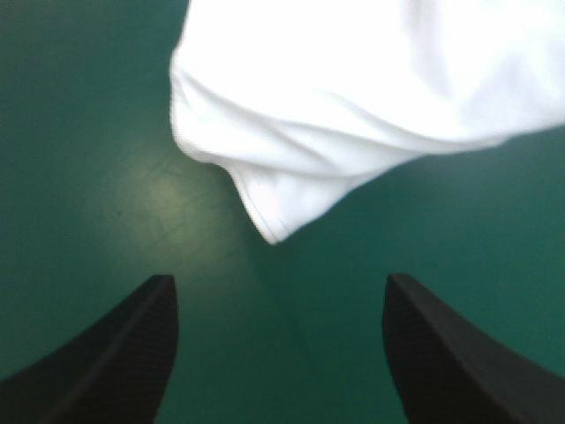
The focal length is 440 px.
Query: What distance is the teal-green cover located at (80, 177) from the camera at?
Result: 0.189 meters
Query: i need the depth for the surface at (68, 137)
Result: 0.185 meters
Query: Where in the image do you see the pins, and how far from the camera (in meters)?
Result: I don't see any pins in this image.
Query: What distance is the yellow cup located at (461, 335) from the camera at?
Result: I can't find the yellow cup in this picture.
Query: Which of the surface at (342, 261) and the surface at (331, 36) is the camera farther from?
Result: the surface at (342, 261)
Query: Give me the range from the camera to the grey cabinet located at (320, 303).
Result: No grey cabinet in view, so I can't say.
